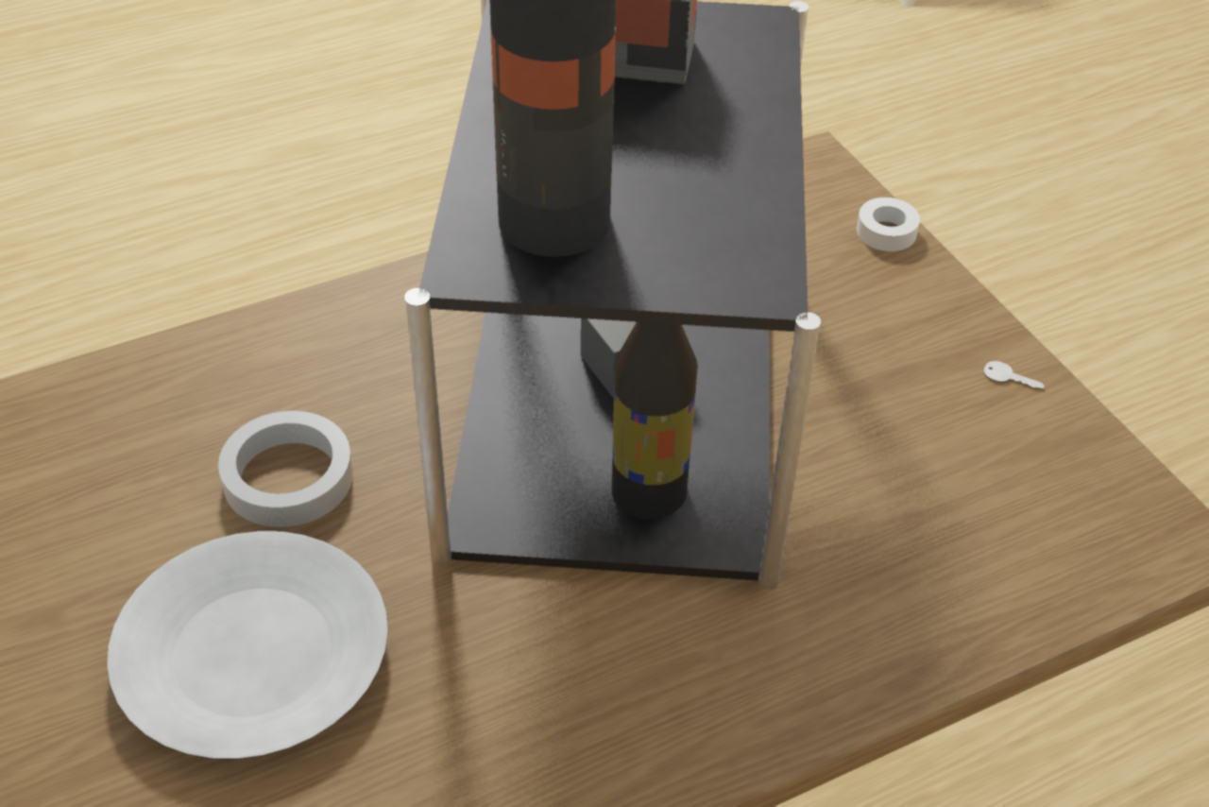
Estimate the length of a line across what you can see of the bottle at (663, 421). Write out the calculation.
Actual size: about 5.8 cm
Opposite edges: (614, 418), (693, 423)
Size in pixels = sqrt((693 - 614)^2 + (423 - 418)^2) = 79 px
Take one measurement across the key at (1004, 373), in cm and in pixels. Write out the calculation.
Actual size: about 4.9 cm
Opposite edges: (984, 369), (1041, 383)
Size in pixels = sqrt((1041 - 984)^2 + (383 - 369)^2) = 59 px
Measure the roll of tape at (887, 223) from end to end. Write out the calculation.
Actual size: about 5.5 cm
Opposite edges: (859, 218), (917, 230)
Size in pixels = sqrt((917 - 859)^2 + (230 - 218)^2) = 59 px
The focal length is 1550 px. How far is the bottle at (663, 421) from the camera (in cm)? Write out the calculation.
Depth = focal length * actual size / size in pixels = 1550 * 5.8 / 79 = 113.8 cm
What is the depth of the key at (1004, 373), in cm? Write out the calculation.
Depth = focal length * actual size / size in pixels = 1550 * 4.9 / 59 = 128.7 cm
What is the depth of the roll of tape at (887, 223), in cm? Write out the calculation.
Depth = focal length * actual size / size in pixels = 1550 * 5.5 / 59 = 144.5 cm
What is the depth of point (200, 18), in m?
2.970
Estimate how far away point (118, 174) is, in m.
2.627
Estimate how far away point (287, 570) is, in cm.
115.9
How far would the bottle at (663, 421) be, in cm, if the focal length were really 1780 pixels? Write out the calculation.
Depth = focal length * actual size / size in pixels = 1780 * 5.8 / 79 = 130.7 cm
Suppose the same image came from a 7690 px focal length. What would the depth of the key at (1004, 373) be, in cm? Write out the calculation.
Depth = focal length * actual size / size in pixels = 7690 * 4.9 / 59 = 638.7 cm
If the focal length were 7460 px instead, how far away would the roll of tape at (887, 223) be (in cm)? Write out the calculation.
Depth = focal length * actual size / size in pixels = 7460 * 5.5 / 59 = 695.4 cm
